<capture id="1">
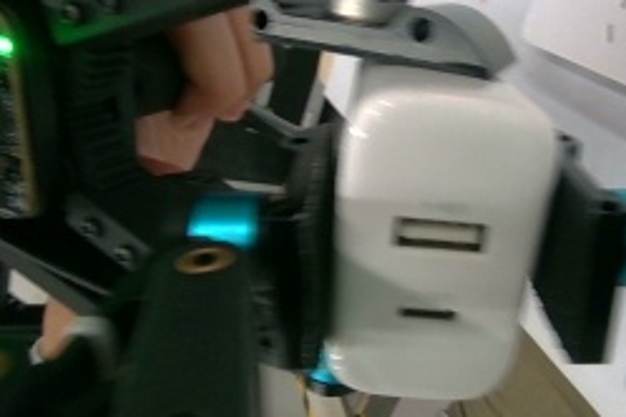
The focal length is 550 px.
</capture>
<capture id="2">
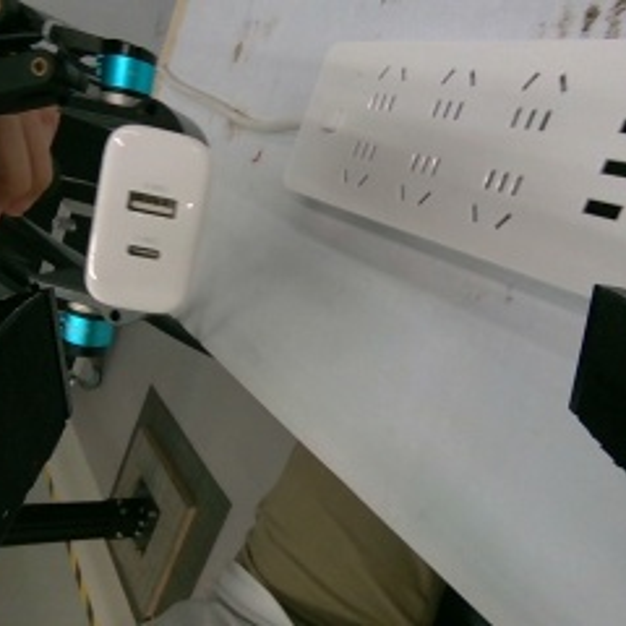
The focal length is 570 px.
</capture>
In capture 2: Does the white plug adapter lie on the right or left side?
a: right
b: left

b

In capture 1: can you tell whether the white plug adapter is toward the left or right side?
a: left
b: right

b

